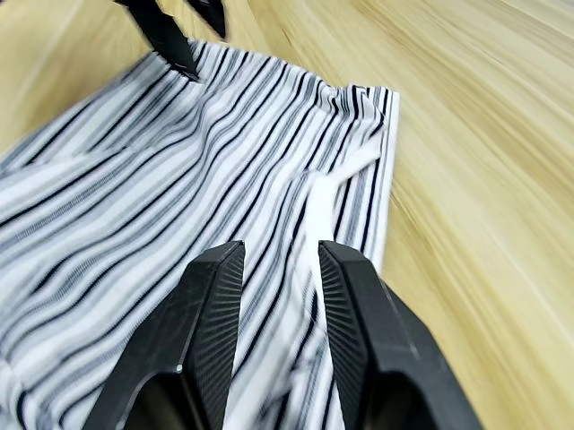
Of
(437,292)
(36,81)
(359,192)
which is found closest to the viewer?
(437,292)

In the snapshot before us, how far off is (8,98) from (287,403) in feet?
0.999

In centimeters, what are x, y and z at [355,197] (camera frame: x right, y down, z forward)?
(4.7, -2.3, 18.7)

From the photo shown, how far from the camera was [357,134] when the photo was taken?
0.231 m

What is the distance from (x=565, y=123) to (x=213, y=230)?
0.389 meters

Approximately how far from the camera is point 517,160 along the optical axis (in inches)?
9.28

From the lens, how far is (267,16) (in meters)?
0.387

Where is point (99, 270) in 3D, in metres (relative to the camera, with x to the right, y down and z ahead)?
(-0.094, 0.020, 0.137)

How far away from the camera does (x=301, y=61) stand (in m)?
0.310

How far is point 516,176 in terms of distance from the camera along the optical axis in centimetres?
22.3

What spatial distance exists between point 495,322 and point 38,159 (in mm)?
286

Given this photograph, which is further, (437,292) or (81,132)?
(81,132)

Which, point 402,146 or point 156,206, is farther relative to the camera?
point 402,146

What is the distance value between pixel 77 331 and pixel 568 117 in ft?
1.564

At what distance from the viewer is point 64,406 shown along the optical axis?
3.84 inches

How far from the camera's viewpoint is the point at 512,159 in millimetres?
236

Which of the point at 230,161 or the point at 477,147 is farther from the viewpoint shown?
the point at 477,147

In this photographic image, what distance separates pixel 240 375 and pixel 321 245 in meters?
0.068

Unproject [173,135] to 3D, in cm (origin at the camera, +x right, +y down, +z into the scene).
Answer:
(-8.6, -7.2, 20.7)

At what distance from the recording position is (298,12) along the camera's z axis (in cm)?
40.8

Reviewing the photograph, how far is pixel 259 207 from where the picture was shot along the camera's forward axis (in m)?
0.174

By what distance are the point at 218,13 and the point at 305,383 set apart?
0.845 feet

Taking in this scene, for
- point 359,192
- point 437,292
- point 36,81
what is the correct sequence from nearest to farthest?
1. point 437,292
2. point 359,192
3. point 36,81
